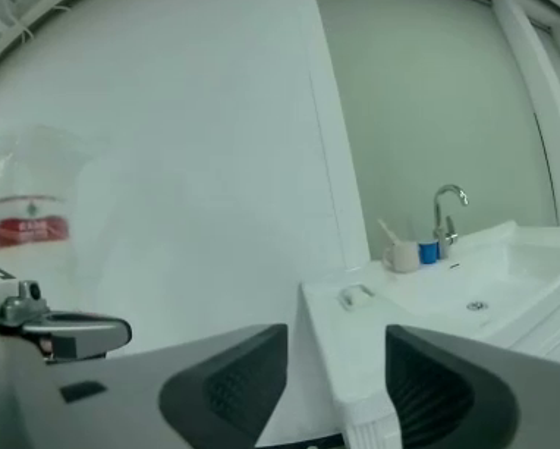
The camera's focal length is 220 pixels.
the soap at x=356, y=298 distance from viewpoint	0.529 m
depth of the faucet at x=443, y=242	0.647 m
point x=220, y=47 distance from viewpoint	0.757 m
